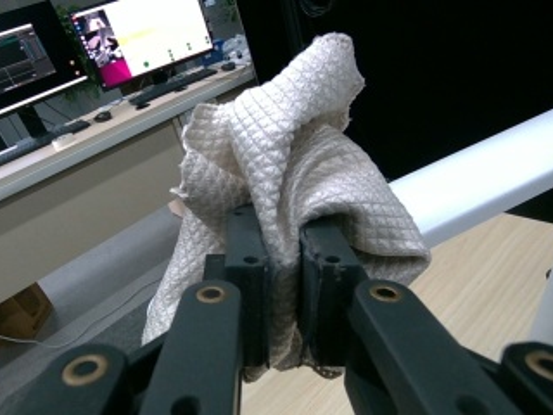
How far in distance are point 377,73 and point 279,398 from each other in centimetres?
118.3

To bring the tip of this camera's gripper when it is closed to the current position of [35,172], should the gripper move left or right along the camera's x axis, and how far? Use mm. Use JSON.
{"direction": "left", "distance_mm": 847}

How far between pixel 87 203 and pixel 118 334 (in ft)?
1.85

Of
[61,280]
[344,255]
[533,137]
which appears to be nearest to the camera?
[344,255]

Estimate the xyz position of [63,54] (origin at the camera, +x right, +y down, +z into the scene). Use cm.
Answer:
(-95.3, -68.5, 159.2)

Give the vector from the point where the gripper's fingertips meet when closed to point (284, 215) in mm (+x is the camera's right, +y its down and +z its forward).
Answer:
(2, -6, -18)

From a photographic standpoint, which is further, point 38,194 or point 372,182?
point 38,194

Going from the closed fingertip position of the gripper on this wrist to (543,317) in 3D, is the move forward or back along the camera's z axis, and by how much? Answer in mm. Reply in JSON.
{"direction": "forward", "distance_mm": 144}

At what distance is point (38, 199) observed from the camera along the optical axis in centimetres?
129.7

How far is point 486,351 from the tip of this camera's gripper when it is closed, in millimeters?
407

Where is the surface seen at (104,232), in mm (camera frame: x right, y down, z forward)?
(-722, 105, 1518)

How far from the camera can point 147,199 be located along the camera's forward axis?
1.61 meters

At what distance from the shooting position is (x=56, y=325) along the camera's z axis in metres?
1.65

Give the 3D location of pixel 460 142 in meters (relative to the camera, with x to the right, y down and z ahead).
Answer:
(0.594, -0.211, 1.267)

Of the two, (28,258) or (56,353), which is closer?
(28,258)

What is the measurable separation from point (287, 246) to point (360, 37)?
1371 mm

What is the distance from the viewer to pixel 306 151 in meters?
0.11

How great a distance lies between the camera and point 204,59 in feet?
6.57

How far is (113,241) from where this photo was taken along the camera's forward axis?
2.21m

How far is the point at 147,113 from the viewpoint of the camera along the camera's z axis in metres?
1.49

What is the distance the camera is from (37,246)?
1.34m

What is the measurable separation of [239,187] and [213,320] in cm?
5.6

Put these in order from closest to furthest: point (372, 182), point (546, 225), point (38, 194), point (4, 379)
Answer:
point (372, 182) < point (546, 225) < point (38, 194) < point (4, 379)

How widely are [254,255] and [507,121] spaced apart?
1.29 m

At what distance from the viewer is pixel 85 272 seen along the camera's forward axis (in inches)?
78.08

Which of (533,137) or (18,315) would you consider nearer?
(533,137)

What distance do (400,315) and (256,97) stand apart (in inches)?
2.81
